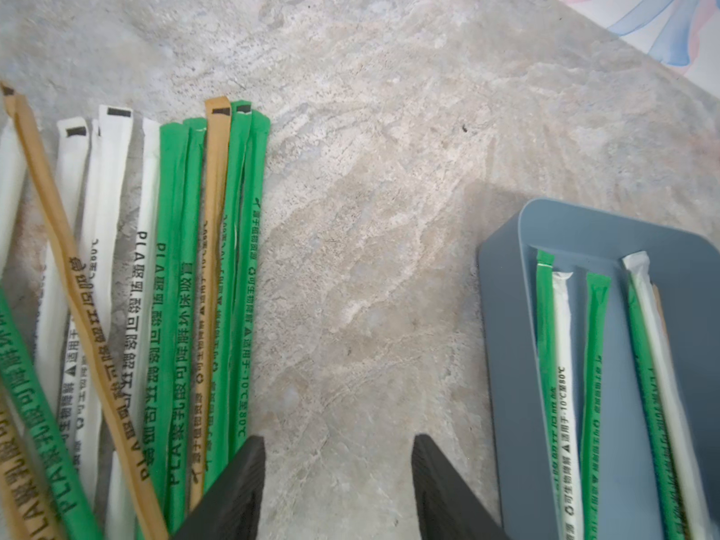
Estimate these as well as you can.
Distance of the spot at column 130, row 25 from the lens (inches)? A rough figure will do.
7
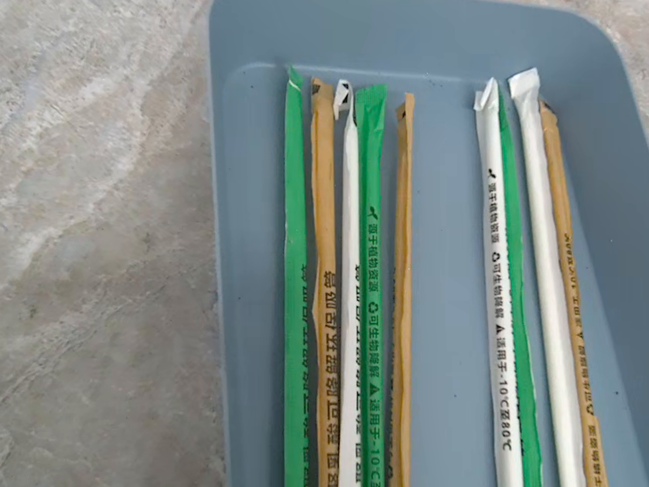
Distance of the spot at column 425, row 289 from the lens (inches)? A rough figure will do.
8
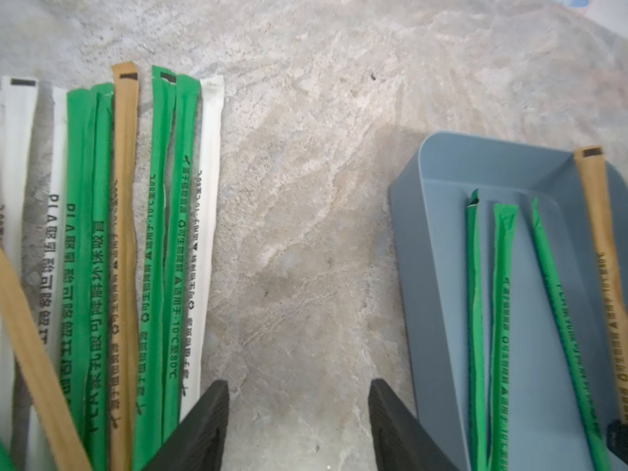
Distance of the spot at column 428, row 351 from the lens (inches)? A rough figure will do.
6
